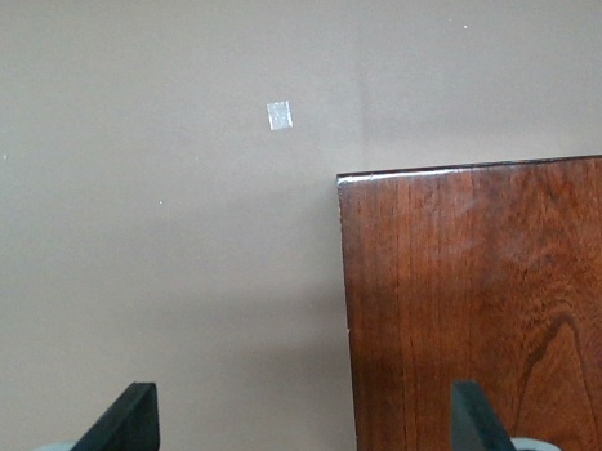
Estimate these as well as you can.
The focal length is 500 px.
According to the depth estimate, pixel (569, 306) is 35 cm from the camera.
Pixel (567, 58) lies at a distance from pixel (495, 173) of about 29 cm.
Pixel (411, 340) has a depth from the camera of 36 cm.
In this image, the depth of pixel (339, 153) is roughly 56 cm.
